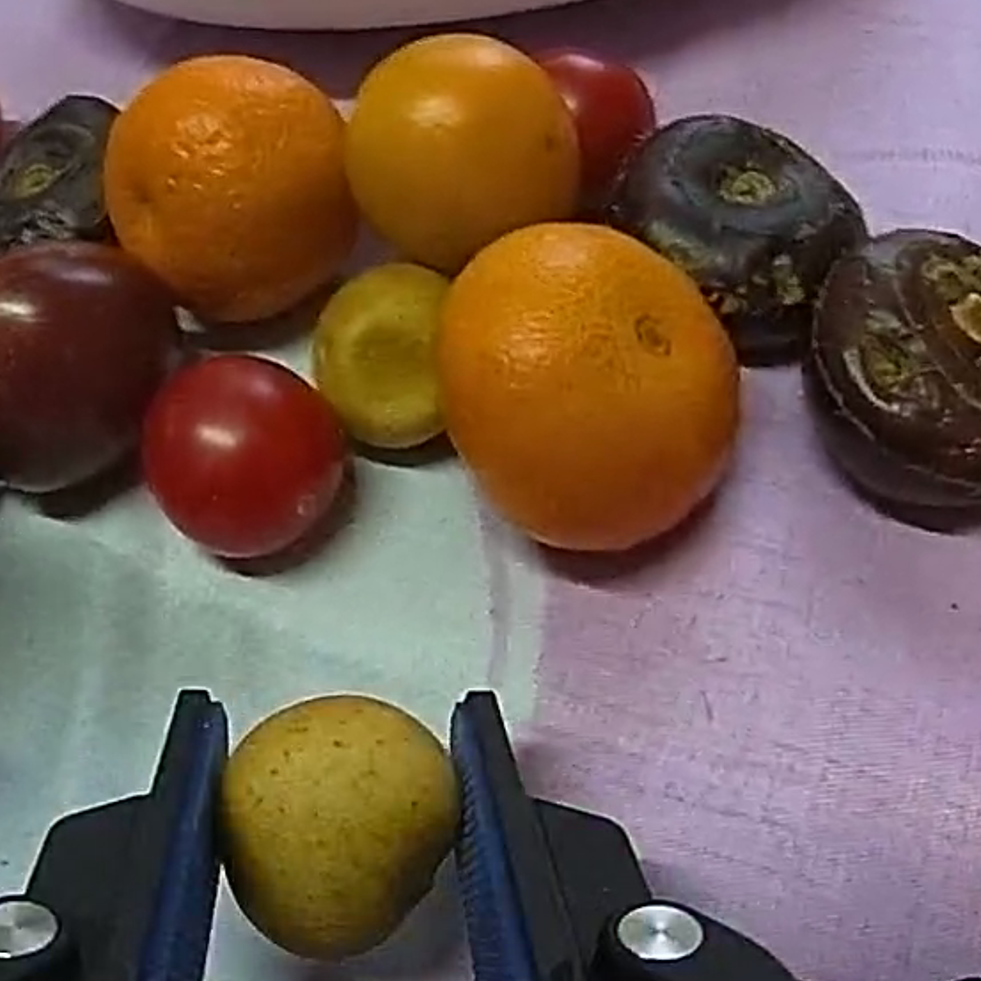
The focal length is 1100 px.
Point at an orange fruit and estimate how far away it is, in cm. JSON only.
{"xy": [584, 357], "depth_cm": 12.9}
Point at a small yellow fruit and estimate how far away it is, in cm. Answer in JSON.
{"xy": [337, 806], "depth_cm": 10.3}
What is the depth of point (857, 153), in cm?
18.5
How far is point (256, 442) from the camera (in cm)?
15.1
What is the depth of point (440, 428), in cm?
16.1
